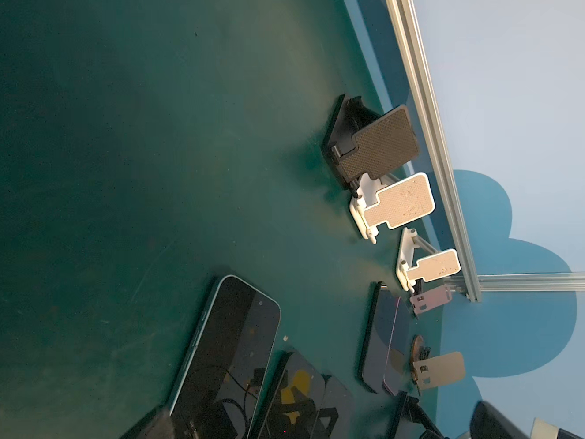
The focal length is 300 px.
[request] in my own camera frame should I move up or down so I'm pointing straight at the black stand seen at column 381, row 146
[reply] Up, in the image.
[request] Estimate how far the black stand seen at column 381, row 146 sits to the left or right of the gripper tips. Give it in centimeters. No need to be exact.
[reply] Best guess: 7 centimeters right.
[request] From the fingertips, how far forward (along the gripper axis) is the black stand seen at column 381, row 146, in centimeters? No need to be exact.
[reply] 28 centimeters more.
